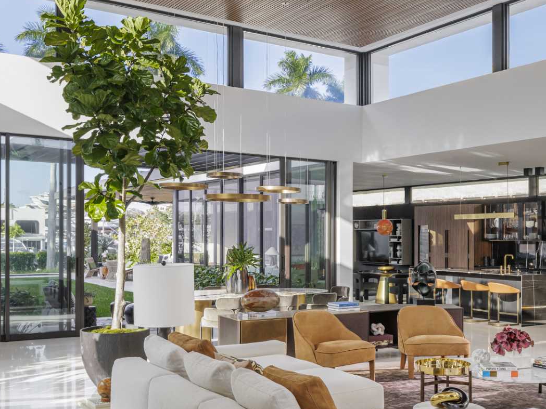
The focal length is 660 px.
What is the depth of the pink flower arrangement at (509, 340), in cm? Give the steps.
Edges: (490, 346), (533, 340)
Actual size: about 38.4 cm
Apparent size = sqrt((533 - 490)^2 + (346 - 340)^2) = 43 px
Distance from the camera = focal length * actual size / apparent size = 660 * 38.4 / 43 = 589.4 cm
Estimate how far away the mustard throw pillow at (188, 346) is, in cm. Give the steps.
Edges: (167, 337), (216, 351)
Actual size: about 34.0 cm
Apparent size = sqrt((216 - 167)^2 + (351 - 337)^2) = 51 px
Distance from the camera = focal length * actual size / apparent size = 660 * 34.0 / 51 = 440.0 cm
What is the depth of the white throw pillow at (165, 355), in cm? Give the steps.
Edges: (144, 338), (186, 376)
Actual size: about 36.7 cm
Apparent size = sqrt((186 - 144)^2 + (376 - 338)^2) = 57 px
Distance from the camera = focal length * actual size / apparent size = 660 * 36.7 / 57 = 424.9 cm
